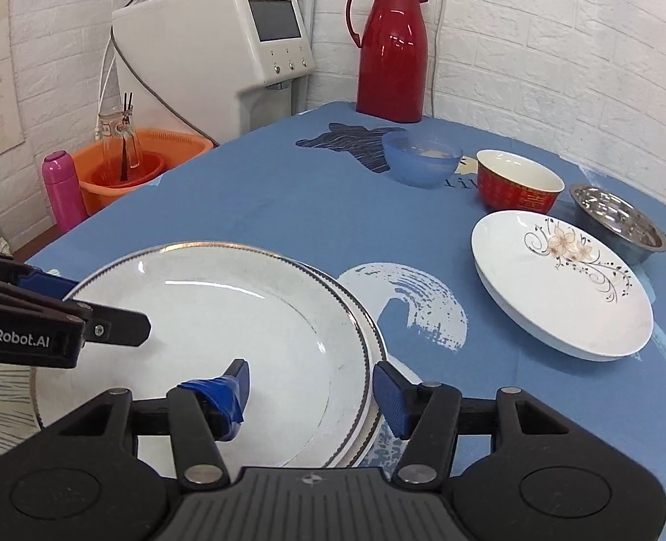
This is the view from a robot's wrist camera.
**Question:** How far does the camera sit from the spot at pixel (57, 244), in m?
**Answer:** 0.293 metres

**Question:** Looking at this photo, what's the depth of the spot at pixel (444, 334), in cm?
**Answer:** 23.7 centimetres

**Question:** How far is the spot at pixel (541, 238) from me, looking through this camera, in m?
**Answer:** 0.319 metres

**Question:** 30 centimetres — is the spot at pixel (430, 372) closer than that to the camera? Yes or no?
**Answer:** yes

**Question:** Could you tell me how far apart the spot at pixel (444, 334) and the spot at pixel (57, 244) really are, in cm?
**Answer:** 36.5 centimetres

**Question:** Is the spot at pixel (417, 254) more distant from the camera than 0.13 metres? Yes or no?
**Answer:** yes

